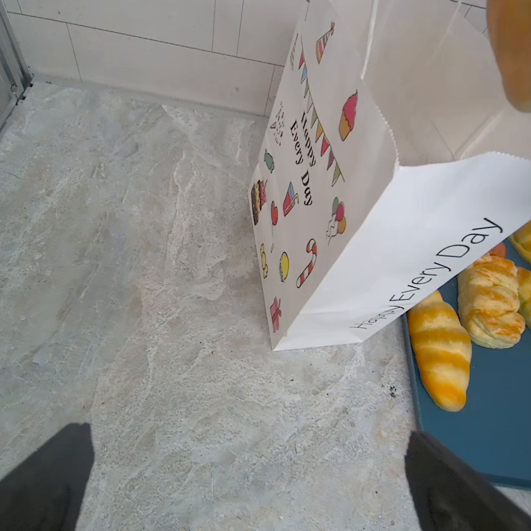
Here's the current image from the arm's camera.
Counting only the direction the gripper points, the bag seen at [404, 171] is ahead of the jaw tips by 95 mm.
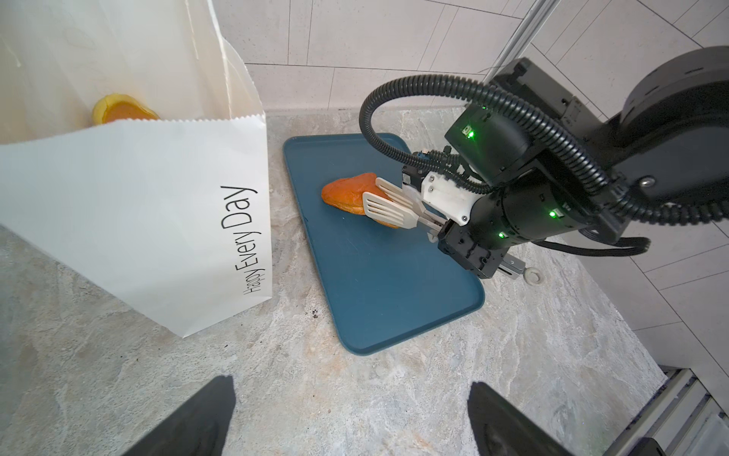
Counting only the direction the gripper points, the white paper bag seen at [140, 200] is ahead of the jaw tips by 64 mm.
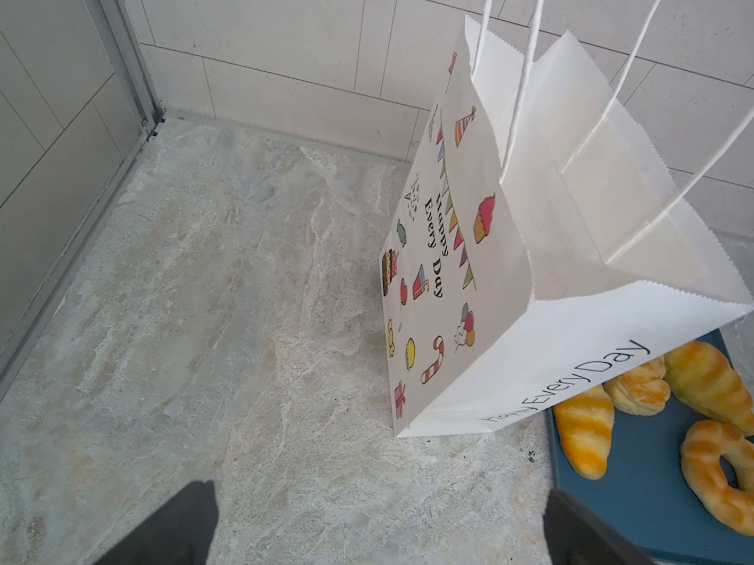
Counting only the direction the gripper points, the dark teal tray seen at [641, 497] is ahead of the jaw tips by 188 mm.
